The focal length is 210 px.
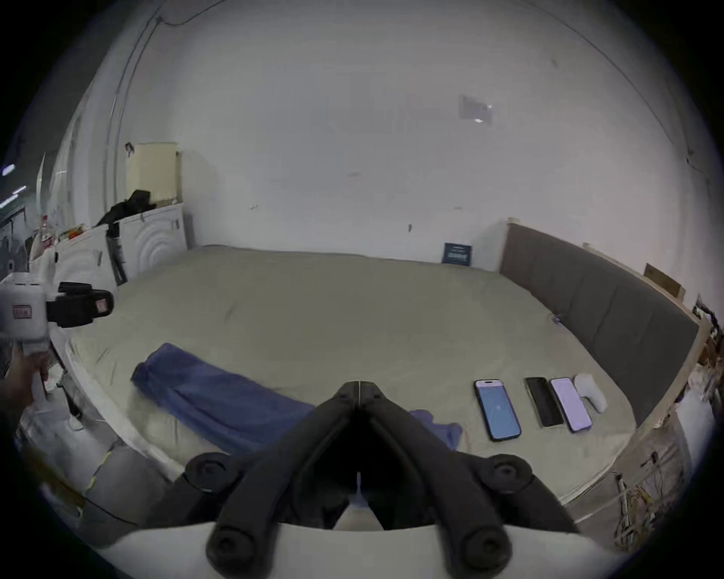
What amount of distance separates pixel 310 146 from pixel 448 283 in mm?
1045

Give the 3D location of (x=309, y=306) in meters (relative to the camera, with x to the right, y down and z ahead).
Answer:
(-0.162, 0.051, 0.640)

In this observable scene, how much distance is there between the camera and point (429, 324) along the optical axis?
59.2 cm

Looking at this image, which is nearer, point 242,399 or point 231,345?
point 242,399

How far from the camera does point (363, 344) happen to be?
19.66 inches

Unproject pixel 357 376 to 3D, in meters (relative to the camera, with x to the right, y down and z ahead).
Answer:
(-0.009, 0.174, 0.408)

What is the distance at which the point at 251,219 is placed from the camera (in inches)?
48.40

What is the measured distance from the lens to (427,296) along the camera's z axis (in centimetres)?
76.4

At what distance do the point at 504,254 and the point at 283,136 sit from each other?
146.4 cm

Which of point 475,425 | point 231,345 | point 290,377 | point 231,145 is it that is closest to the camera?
point 475,425

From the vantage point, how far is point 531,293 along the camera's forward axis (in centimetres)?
76.2

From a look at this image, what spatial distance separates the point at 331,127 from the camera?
0.967 metres

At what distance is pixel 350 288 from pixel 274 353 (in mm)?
398

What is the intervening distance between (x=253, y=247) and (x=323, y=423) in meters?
1.469

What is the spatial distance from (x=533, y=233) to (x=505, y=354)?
0.707 meters

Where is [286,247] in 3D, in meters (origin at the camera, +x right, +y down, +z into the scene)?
(-0.481, -0.269, 1.284)

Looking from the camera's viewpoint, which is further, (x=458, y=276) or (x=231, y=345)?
(x=458, y=276)

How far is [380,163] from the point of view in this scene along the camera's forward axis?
3.423 ft

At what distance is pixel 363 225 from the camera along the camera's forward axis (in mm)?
1192

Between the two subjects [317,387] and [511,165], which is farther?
[511,165]

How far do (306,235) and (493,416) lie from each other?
1240 millimetres

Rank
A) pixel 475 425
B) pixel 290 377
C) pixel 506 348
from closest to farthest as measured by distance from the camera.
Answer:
pixel 475 425 < pixel 290 377 < pixel 506 348

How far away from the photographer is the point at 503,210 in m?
1.057
